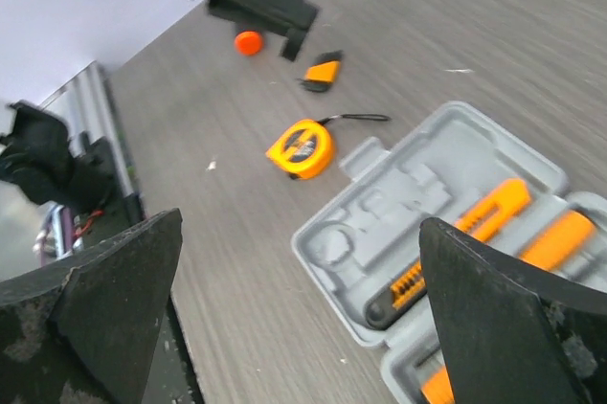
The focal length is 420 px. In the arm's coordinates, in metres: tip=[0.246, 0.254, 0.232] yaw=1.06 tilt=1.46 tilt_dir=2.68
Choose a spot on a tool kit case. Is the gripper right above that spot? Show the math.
Tool kit case: pixel (460, 174)
Going straight down, the gripper lands at: (405, 330)
Error right in the picture ≈ 0.062 m
Error up in the picture ≈ 0.126 m
Picture right, in the arm's axes = (cos(yaw), sin(yaw)) = (cos(1.06), sin(1.06)) = (0.489, 0.872)
Picture up, in the arm's axes = (-sin(yaw), cos(yaw)) = (-0.872, 0.489)
Move = error right × picture right + error up × picture up = 0.062 × (0.489, 0.872) + 0.126 × (-0.872, 0.489) = (-0.080, 0.116) m
Goal = tip + move = (0.246, 0.254) + (-0.080, 0.116) = (0.166, 0.370) m
Length of the move = √((-0.080)² + 0.116²) = 0.141 m
Lined up (within 0.02 m)? 0.141 ≥ 0.02, so no
